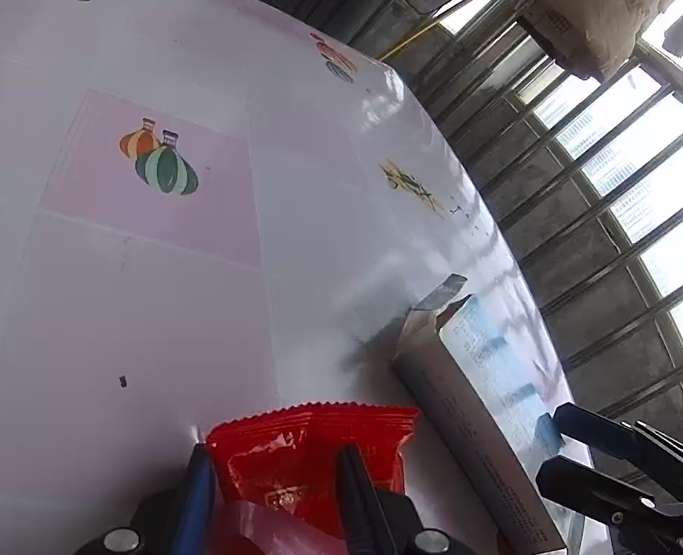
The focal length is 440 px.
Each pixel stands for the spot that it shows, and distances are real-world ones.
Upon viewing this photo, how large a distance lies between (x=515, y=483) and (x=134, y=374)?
17.8 centimetres

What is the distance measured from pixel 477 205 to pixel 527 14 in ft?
2.365

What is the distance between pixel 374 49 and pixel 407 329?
1619mm

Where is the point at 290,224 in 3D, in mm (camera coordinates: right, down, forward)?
(-25, -27, 222)

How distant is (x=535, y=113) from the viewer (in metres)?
1.243

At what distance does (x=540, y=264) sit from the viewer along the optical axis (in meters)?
1.119

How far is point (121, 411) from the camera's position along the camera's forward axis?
11.1 centimetres

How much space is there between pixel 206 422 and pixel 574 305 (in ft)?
3.587

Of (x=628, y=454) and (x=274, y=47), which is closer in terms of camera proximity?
(x=628, y=454)

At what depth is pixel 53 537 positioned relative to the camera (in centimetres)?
7.7

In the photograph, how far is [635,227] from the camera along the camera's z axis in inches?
35.78

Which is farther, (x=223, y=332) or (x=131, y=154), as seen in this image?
(x=131, y=154)

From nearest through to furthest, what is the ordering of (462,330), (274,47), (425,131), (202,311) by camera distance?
(202,311), (462,330), (274,47), (425,131)

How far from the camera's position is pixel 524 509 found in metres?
0.186

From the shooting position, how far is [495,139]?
1326 millimetres

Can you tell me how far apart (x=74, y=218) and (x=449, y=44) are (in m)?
1.782

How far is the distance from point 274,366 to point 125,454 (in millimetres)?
67

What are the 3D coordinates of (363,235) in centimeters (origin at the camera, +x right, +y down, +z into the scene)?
(1.3, -2.5, 26.4)

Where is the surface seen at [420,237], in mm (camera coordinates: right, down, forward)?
(59, -30, 322)

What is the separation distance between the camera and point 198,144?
0.703ft

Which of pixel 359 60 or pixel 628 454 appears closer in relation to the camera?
pixel 628 454

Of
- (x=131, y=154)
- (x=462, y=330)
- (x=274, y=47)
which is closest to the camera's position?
(x=131, y=154)

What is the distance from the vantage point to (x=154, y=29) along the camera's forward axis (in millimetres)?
277
